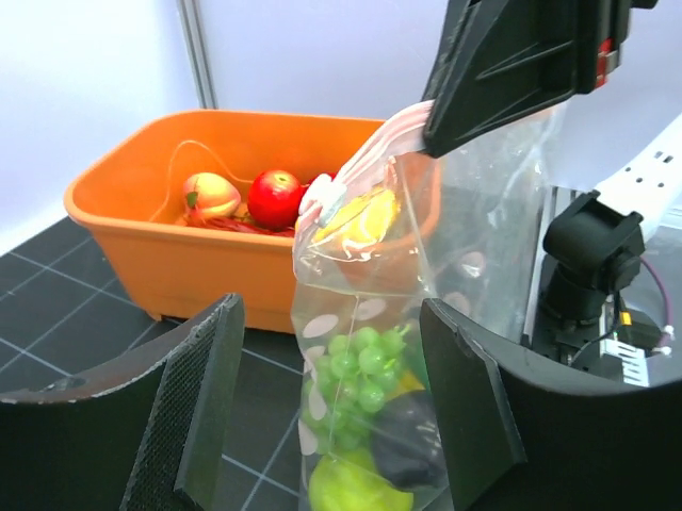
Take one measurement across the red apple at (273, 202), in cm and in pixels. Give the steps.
True size ≈ 8.2 cm
Edges: (266, 228), (282, 171)
Size in the image = √((282 − 266)² + (228 − 171)²) = 59 px
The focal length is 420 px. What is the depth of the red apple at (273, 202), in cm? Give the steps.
Depth = focal length × true size / size in the image = 420 × 8.2 / 59 = 58.4 cm
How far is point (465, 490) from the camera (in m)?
0.10
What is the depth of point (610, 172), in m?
0.69
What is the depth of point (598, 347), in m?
0.46
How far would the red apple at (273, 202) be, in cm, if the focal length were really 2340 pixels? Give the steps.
Depth = focal length × true size / size in the image = 2340 × 8.2 / 59 = 325.2 cm
